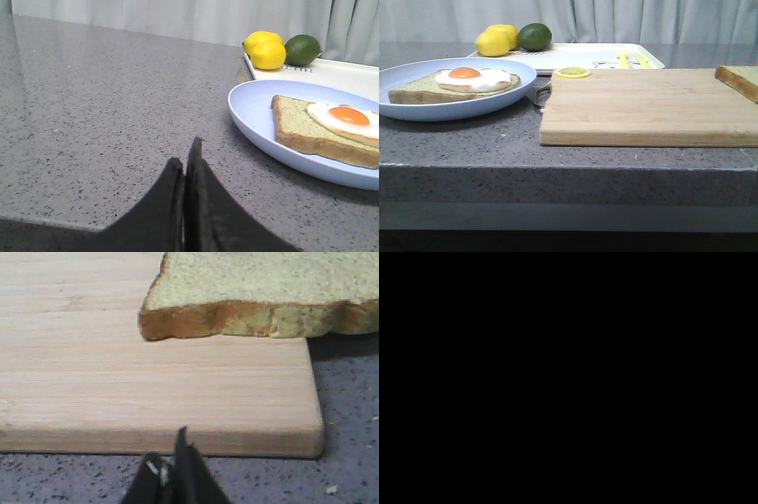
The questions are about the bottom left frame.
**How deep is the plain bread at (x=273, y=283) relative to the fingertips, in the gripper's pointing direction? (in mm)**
158 mm.

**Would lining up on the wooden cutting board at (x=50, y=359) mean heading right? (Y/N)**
N.

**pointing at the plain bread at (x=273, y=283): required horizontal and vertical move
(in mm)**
Right 59 mm, up 19 mm.

